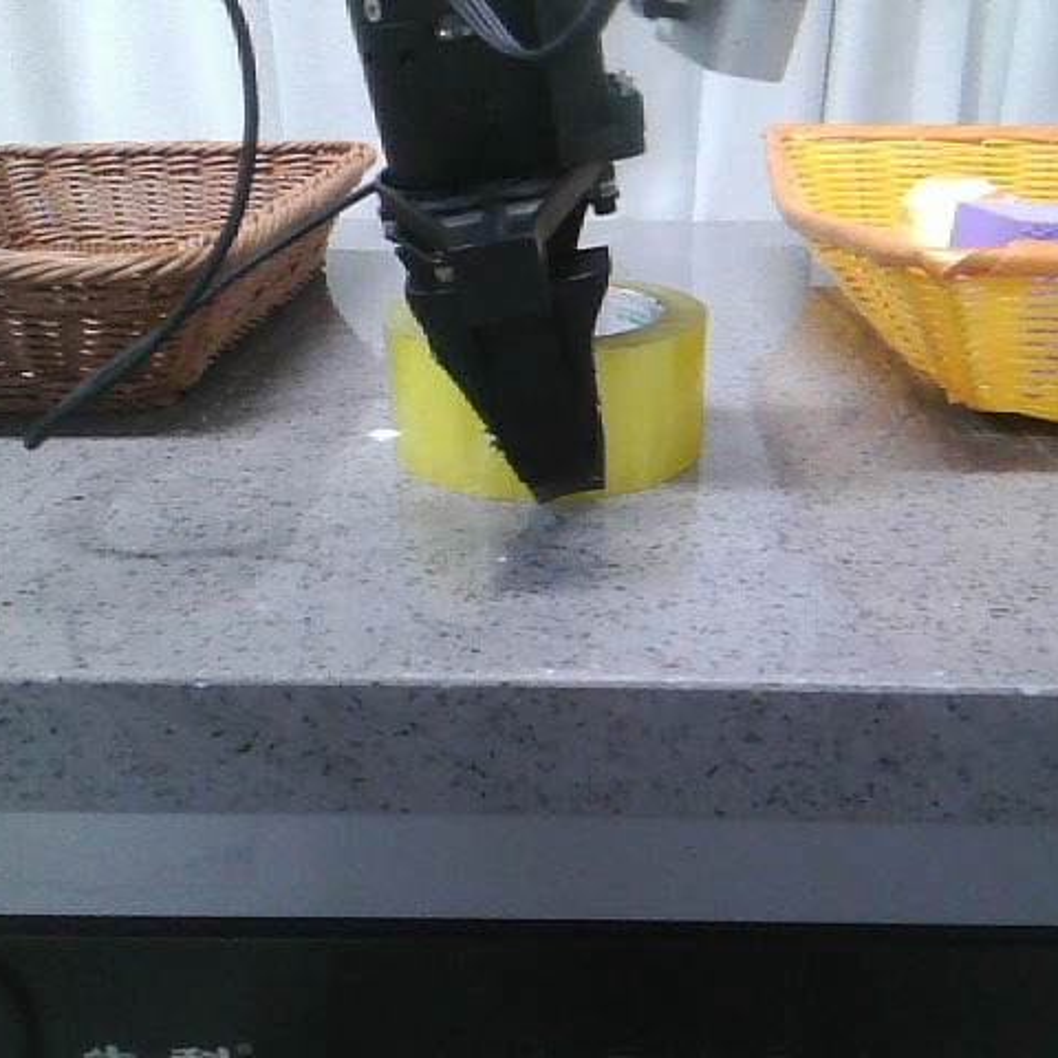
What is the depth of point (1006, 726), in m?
0.251
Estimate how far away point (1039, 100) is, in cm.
78.8
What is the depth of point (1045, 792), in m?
0.257
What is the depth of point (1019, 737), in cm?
25.2
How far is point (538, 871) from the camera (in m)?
0.295
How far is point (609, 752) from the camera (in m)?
0.256
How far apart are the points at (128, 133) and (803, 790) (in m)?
0.782
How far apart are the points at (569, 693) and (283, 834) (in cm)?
9.8
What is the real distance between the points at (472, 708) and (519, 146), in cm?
14.3
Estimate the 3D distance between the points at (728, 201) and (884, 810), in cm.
64.8
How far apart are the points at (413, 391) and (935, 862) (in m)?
0.206
